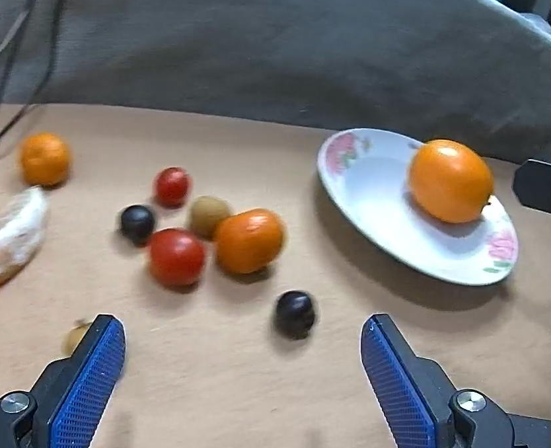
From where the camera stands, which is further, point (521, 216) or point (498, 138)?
point (498, 138)

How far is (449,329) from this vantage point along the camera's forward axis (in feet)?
0.812

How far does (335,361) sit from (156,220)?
0.131 meters

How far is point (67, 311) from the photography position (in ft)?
0.606

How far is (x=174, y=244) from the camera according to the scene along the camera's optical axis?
0.680 ft

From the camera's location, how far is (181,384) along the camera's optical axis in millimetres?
177

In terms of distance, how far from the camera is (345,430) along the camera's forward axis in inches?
7.09

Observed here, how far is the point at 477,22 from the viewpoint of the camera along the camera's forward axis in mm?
334

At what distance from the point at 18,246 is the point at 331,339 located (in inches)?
7.09

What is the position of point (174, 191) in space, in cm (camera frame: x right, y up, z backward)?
(-6.4, 2.1, -25.3)

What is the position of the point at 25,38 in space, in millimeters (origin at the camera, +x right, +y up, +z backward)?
(-203, 153, -263)

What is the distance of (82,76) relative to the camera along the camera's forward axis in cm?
30.1

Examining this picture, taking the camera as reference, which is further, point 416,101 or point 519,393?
point 416,101

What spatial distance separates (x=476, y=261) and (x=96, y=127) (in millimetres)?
316

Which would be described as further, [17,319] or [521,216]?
[521,216]

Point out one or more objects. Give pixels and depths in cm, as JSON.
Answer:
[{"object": "brown longan", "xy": [210, 215], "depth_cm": 24.1}, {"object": "dark grape", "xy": [294, 314], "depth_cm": 20.6}, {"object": "grey blanket", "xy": [252, 6], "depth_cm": 29.3}, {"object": "small mandarin", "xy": [45, 159], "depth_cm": 22.8}, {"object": "red tomato", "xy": [176, 257], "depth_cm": 20.5}, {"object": "smaller tomato", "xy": [172, 186], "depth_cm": 25.2}]

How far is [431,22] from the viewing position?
33.0cm

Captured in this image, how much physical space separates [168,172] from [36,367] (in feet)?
0.479
